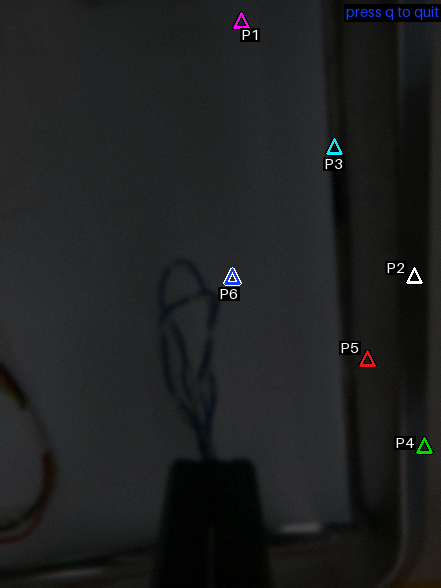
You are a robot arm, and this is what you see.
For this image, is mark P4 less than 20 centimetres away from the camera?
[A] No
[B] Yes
B
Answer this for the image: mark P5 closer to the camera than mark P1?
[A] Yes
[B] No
B
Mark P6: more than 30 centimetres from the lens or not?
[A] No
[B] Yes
A
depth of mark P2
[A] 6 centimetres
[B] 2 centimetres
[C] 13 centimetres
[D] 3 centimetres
C
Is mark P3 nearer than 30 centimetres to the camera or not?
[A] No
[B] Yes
B
